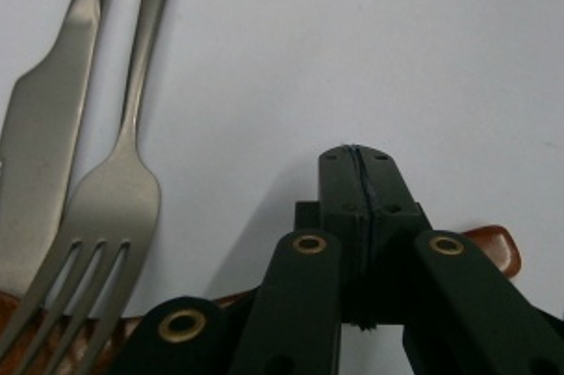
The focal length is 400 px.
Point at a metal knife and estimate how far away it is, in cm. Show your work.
Pixel: (39, 132)
Edge pixels: (10, 100), (81, 116)
Size in pixels = √((81 − 10)² + (116 − 100)²) = 73 px
Physical size ≈ 2.1 cm
Depth = focal length × physical size ÷ size in pixels = 400 × 2.1 ÷ 73 = 11.5 cm
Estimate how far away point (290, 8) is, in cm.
15.4
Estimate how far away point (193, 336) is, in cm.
5.3
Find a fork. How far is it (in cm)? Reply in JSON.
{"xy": [95, 260], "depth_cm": 10.0}
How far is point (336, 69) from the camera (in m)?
0.143
